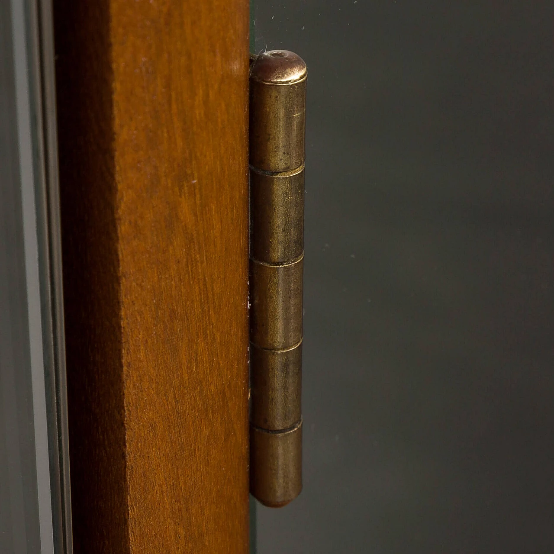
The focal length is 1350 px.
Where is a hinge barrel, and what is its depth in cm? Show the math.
Position in the image: (276, 272)
Edges: (276, 505), (280, 49)
Size in the image = √((280 − 276)² + (505 − 49)²) = 456 px
Actual size ≈ 6.7 cm
Distance = focal length × actual size / size in the image = 1350 × 6.7 / 456 = 19.8 cm
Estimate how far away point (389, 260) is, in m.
0.247
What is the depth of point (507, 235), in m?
0.235
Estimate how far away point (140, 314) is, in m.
0.172
